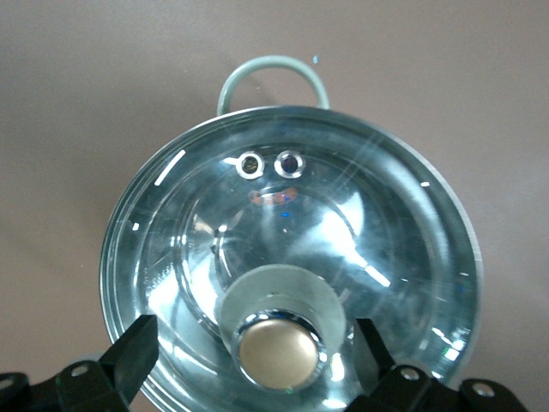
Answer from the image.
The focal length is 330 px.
Between the surface at (79, 18) and the lid knob at (277, 348), the one closer to the camera is the lid knob at (277, 348).
